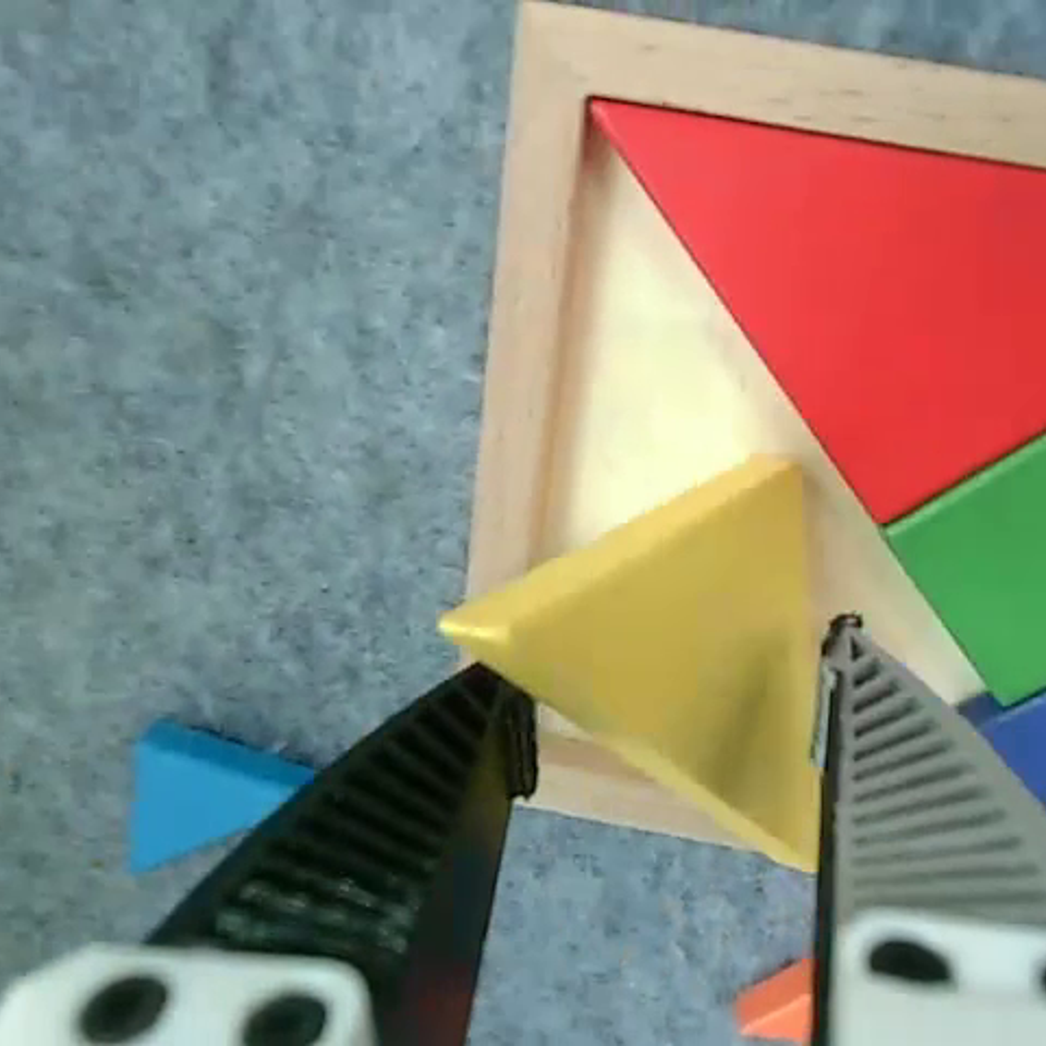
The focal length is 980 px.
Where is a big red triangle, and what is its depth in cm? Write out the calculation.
Location: (938, 303)
Endpoints: (889, 521), (947, 155)
Size in the image = √((947 - 889)² + (521 - 155)²) = 371 px
Physical size ≈ 4.8 cm
Depth = focal length · physical size / size in the image = 980 · 4.8 / 371 = 12.7 cm
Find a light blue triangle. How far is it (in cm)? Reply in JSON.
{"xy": [203, 785], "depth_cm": 17.8}
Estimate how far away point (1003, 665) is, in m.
0.148
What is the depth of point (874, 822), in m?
0.090
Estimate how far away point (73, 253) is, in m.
0.151
